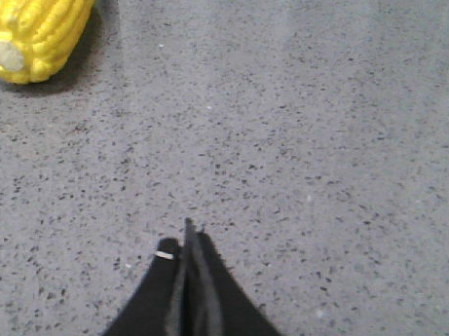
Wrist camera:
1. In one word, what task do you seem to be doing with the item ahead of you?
Reaching
2. The gripper needs to line up with the corn at pixel (46, 12); what side-to-side move does that take (mm)? Return JSON. Positive means right.
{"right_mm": -74}
3. how far do the fingers have to go forward to get to the corn at pixel (46, 12)
Give it in mm. Return JSON.
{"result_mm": 164}
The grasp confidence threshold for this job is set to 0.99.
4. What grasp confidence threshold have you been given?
The grasp confidence threshold is 0.99.
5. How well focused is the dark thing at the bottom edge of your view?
Blurry and out of focus
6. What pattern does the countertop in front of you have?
Grey with dark speckles
